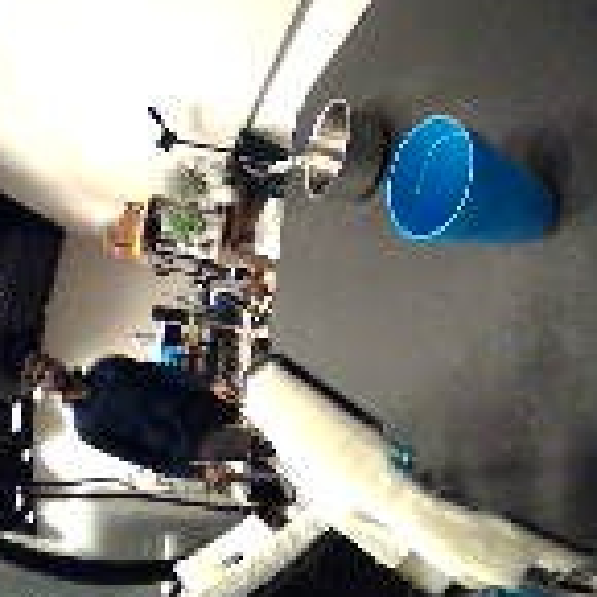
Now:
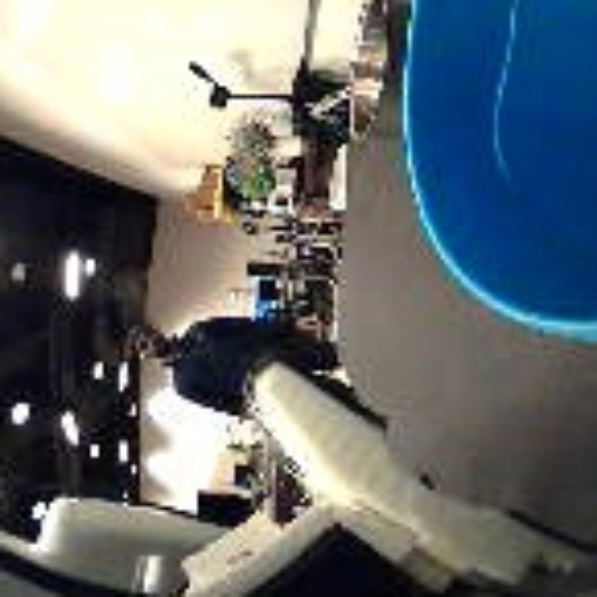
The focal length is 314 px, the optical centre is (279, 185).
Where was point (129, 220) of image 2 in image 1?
[33, 249]
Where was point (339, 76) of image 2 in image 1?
[280, 139]
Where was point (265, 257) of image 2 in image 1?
[172, 302]
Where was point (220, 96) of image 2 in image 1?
[168, 140]
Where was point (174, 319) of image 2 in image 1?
[73, 355]
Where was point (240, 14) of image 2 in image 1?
[205, 72]
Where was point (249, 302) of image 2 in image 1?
[151, 347]
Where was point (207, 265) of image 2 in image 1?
[110, 305]
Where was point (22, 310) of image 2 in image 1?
out of view
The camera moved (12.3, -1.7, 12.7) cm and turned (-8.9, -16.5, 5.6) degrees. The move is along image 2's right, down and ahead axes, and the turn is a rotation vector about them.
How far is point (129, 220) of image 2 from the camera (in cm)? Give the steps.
In image 1: (33, 249)
Lens distortion: too large to triangulate
Depth ~ 574.6 cm
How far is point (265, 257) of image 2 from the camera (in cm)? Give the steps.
In image 1: (172, 302)
Lens distortion: too large to triangulate
Depth ~ 624.0 cm
